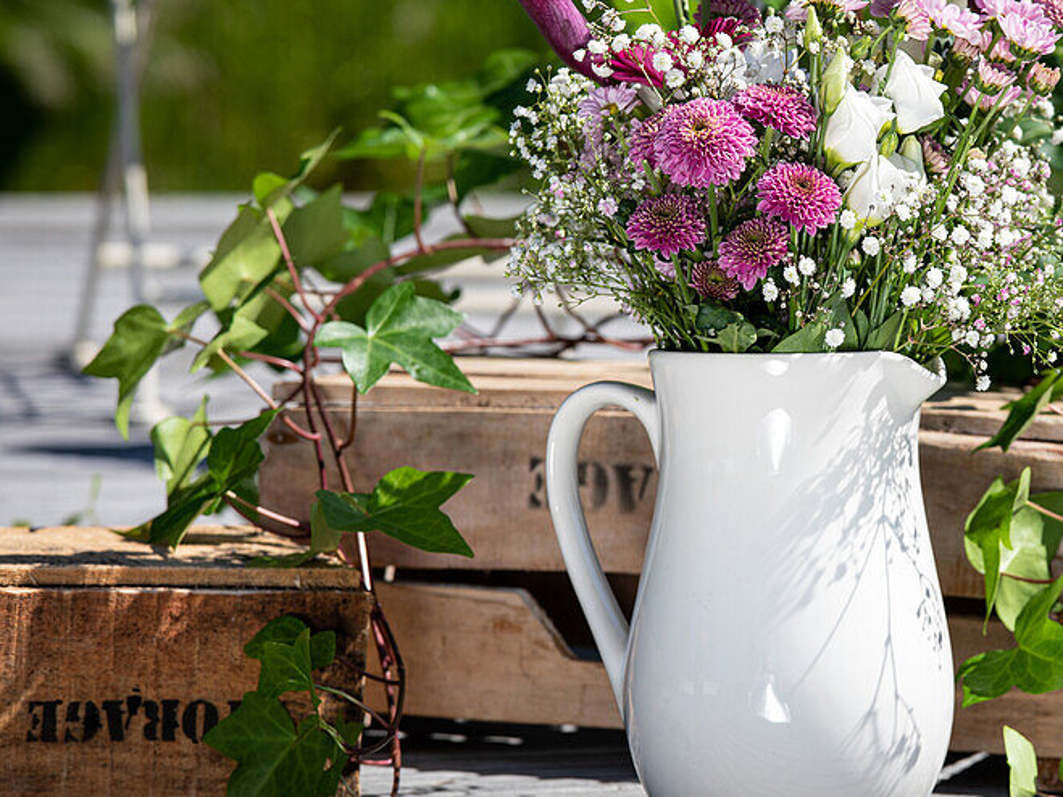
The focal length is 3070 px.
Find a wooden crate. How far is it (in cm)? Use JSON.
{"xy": [544, 630], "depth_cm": 142.8}
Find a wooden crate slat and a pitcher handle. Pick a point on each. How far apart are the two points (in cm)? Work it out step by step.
Wooden crate slat: pixel (628, 473), depth ≈ 142.2 cm
Pitcher handle: pixel (575, 515), depth ≈ 128.2 cm
Gap across the image ≈ 1.4 cm
Depth gap = 142.2 - 128.2 = 14.0 cm
Total distance = √(gap across the image² + depth gap²) = √(1.4² + 14.0²) = 14.1 cm
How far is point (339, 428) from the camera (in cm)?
143.9
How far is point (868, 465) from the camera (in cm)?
124.6
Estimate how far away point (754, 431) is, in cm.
122.9
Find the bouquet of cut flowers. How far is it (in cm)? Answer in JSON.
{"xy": [804, 115], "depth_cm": 120.2}
